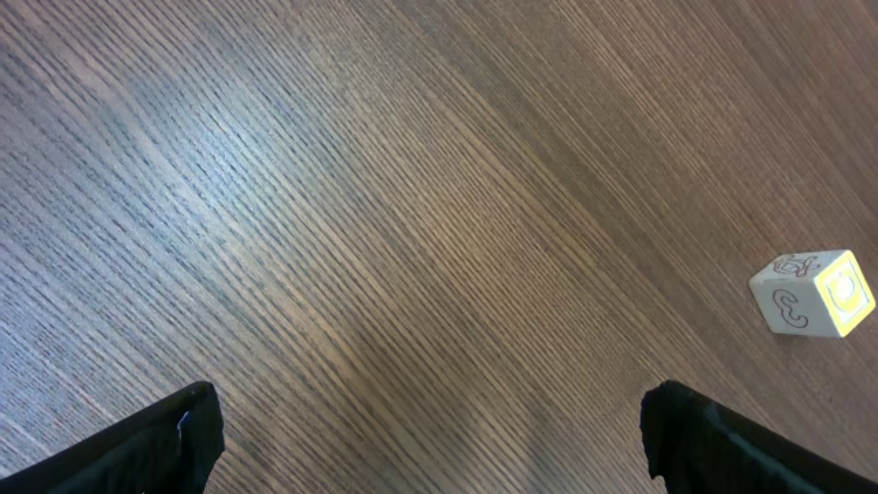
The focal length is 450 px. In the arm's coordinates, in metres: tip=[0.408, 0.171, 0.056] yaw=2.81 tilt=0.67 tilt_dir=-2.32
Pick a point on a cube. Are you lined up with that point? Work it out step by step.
Cube: pixel (812, 294)
Where the gripper would land if lowered vertically: (379, 367)
Error right in the image ≈ 0.188 m
Error up in the image ≈ 0.029 m
Image right, in the arm's axes = (cos(yaw), sin(yaw)) = (cos(2.81), sin(2.81)) = (-0.946, 0.326)
Image up, in the arm's axes = (-sin(yaw), cos(yaw)) = (-0.326, -0.946)
Move = error right × image right + error up × image up = 0.188 × (-0.946, 0.326) + 0.029 × (-0.326, -0.946) = (-0.187, 0.034) m
Target = tip + move = (0.408, 0.171) + (-0.187, 0.034) = (0.221, 0.205) m
Distance to move = √((-0.187)² + 0.034²) = 0.190 m
Lined up (within 0.02 m)? 0.190 ≥ 0.02, so no
